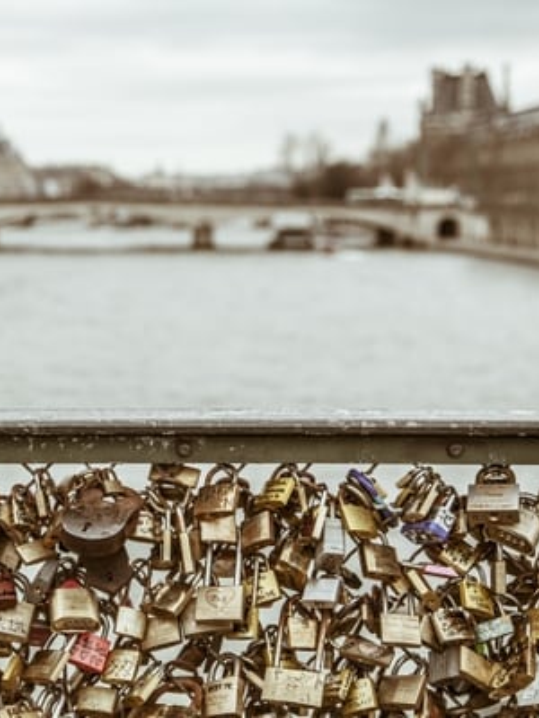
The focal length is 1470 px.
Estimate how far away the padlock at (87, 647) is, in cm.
231.2
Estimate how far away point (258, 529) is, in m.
2.279
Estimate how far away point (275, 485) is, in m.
2.285
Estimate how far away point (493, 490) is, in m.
2.264
